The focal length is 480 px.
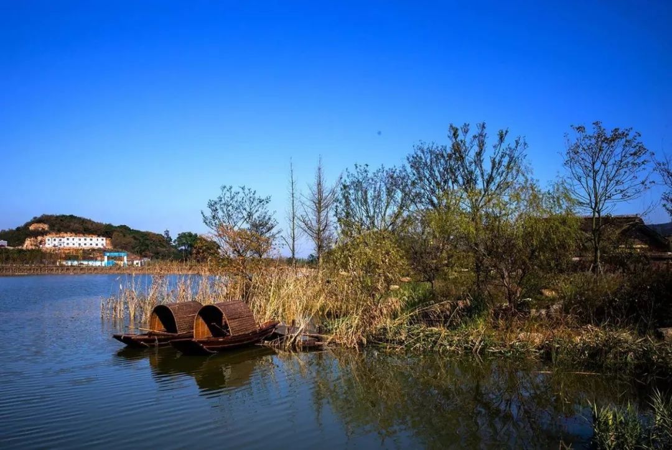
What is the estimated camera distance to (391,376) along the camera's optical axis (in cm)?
953

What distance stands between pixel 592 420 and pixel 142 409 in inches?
263

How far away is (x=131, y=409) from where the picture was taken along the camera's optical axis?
740 cm

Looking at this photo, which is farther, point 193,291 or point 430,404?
point 193,291

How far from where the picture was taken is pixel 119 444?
598cm

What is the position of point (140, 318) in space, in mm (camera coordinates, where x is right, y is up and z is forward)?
(-7391, -3548, 18016)

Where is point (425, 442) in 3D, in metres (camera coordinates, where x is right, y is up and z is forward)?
(1.18, -2.86, 6.26)

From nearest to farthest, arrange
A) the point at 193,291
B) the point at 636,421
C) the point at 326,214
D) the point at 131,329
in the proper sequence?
the point at 636,421
the point at 131,329
the point at 193,291
the point at 326,214

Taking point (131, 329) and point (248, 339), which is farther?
point (131, 329)

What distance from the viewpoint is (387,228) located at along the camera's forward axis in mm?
20828

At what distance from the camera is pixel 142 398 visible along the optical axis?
805 cm

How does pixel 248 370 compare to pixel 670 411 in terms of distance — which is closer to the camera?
pixel 670 411

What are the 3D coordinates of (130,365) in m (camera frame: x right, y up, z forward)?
(-4.60, -3.15, 10.68)

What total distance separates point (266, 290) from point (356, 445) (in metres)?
9.57

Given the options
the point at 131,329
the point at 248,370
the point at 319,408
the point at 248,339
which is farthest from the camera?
the point at 131,329

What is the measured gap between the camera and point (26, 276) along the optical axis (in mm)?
49719

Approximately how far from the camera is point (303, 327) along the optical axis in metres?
12.8

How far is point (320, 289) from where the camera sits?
1561 cm

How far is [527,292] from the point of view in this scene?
12.7m

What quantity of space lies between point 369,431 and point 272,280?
9128 millimetres

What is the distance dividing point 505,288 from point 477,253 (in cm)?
149

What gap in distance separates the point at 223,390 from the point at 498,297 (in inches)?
320

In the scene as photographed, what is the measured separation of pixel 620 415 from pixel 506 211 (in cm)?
660
